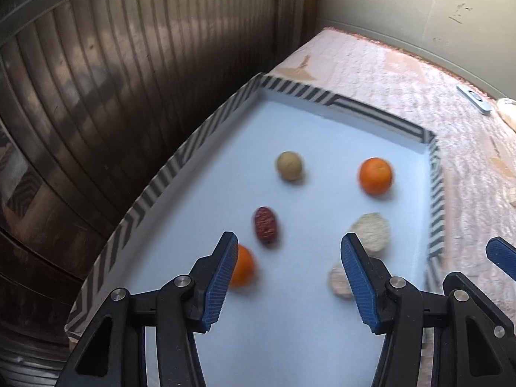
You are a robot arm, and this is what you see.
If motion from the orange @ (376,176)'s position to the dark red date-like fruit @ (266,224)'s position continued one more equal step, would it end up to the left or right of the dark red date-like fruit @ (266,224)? left
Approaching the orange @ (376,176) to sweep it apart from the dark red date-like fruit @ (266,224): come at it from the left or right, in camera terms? left
